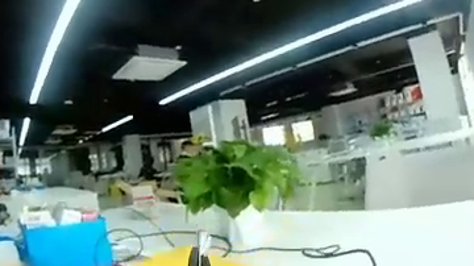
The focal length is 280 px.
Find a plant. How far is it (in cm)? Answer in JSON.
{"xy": [238, 174], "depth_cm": 72.1}
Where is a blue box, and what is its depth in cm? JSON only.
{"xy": [71, 249], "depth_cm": 54.9}
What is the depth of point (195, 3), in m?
2.99
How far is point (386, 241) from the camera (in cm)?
50.7
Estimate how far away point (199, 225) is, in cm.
101.2
